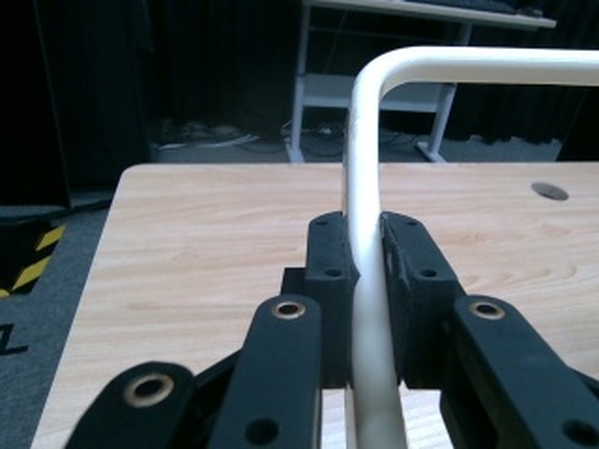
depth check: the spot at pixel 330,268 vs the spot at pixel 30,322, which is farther the spot at pixel 30,322
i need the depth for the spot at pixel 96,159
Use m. 1.33 metres from the camera.
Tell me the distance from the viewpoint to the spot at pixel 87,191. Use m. 1.44 metres or so.
